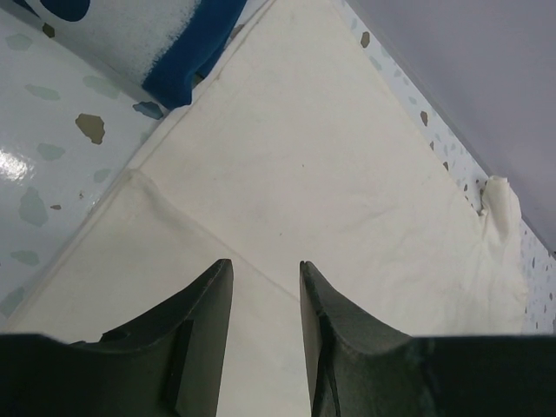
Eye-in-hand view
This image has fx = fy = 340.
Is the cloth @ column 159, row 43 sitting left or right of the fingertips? Left.
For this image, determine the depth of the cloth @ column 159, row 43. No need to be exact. Approx. 19 centimetres.
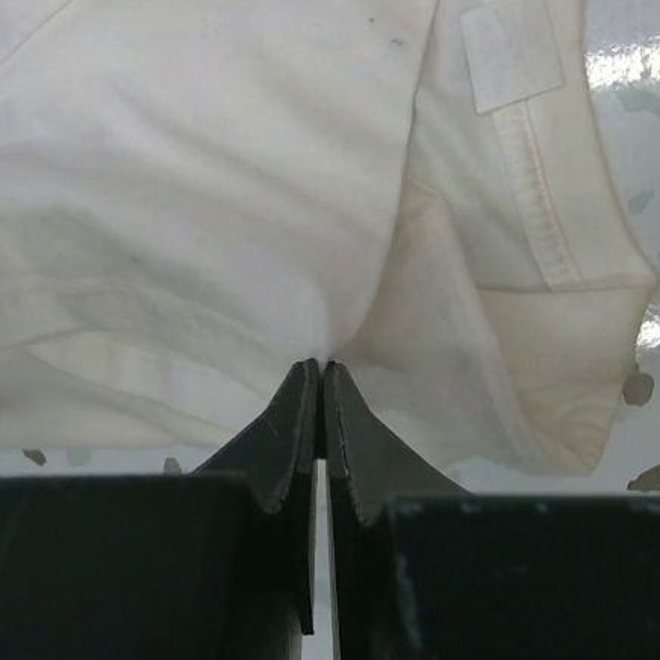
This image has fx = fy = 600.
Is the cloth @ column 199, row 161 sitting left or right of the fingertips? Left.
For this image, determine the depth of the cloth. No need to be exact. Approx. 20 centimetres.
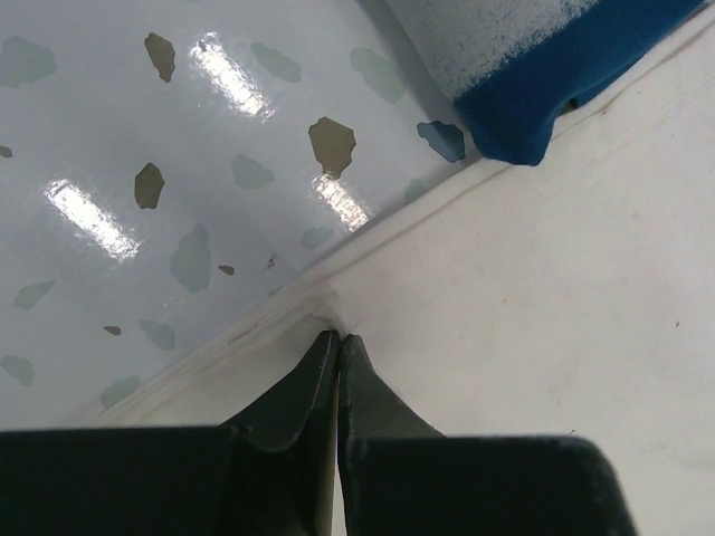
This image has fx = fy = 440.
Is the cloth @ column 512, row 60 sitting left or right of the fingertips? Right.
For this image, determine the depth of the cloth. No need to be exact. Approx. 11 centimetres.
